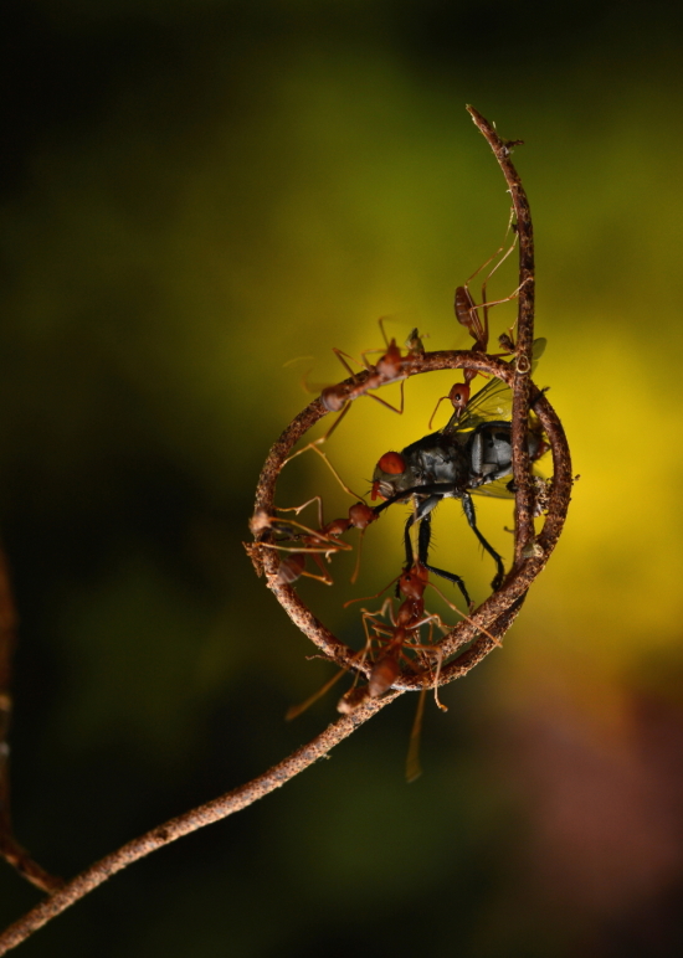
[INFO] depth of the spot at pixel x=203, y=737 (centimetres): 8
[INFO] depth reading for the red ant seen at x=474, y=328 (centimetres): 6
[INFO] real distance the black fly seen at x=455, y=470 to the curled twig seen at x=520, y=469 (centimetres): 1
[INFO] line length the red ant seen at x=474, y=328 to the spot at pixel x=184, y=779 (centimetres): 4
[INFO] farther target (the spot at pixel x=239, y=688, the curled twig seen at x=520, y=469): spot at pixel x=239, y=688
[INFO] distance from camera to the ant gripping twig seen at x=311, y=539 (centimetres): 6
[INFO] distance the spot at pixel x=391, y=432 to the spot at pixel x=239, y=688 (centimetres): 2
